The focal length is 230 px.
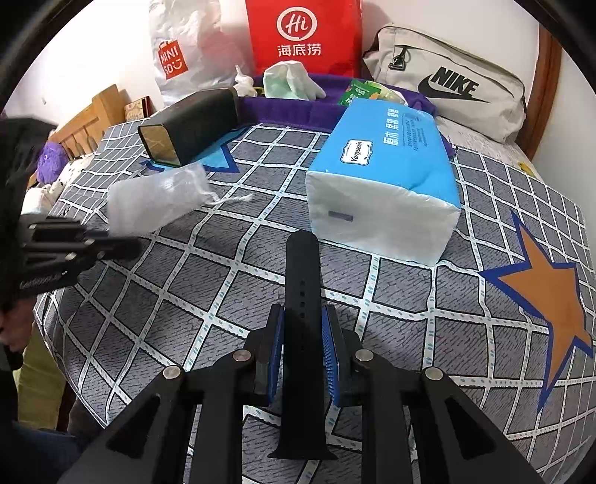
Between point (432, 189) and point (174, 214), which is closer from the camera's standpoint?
point (432, 189)

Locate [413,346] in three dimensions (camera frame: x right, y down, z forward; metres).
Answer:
(0.061, 0.055, 0.101)

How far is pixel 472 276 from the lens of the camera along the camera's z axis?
122mm

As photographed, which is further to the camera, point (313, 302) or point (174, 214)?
point (174, 214)

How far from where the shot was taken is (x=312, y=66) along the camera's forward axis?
37.7cm

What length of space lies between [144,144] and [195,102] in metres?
0.088

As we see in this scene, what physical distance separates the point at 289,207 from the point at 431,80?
1.234 ft

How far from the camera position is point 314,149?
234mm

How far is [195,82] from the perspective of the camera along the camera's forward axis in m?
0.391

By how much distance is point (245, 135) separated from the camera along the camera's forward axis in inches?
10.43

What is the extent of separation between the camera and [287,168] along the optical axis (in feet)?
0.697

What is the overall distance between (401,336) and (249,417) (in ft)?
0.296

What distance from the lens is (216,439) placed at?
3.9cm

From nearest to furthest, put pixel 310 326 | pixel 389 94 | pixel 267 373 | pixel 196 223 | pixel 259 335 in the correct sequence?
pixel 267 373
pixel 259 335
pixel 310 326
pixel 196 223
pixel 389 94

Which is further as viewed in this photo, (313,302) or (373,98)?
(373,98)

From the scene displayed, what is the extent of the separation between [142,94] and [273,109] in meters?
0.824

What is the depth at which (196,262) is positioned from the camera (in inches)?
5.90

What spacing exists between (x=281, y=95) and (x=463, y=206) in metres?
0.279

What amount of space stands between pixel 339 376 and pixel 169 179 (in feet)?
0.641

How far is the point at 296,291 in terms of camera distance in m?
0.127

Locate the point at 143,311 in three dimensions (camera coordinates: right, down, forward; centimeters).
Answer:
(-10.9, 4.7, 12.9)

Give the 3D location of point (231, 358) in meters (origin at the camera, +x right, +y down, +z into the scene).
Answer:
(-0.024, 0.042, 0.073)

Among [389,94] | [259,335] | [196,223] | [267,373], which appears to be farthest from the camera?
[389,94]
